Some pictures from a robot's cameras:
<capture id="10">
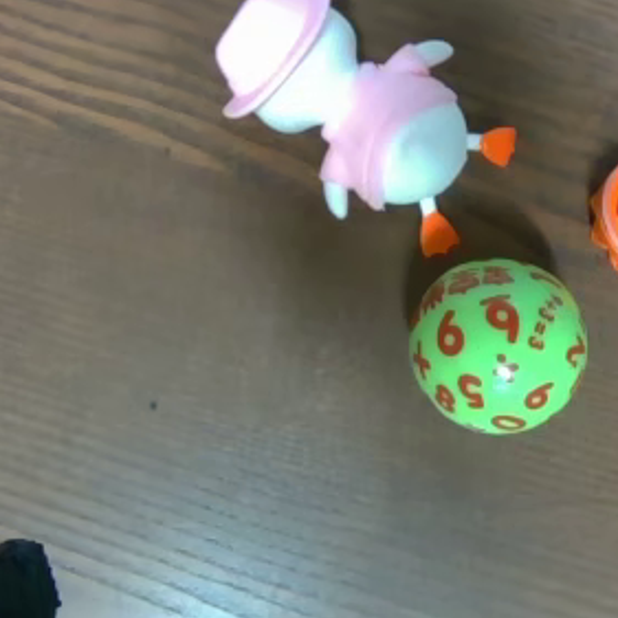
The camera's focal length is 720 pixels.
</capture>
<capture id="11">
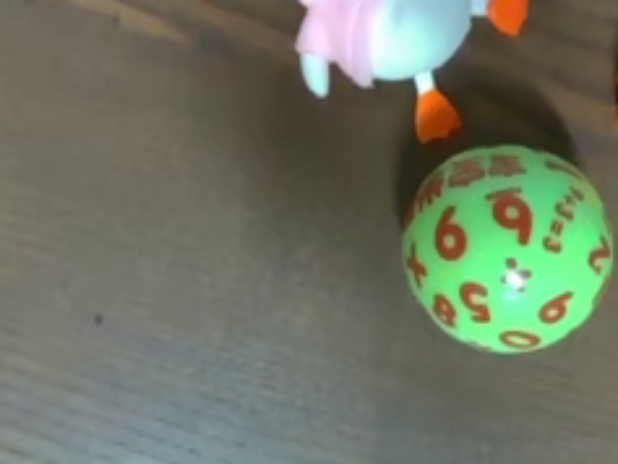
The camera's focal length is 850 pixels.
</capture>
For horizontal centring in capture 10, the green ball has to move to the left.
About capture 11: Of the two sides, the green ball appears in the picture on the right.
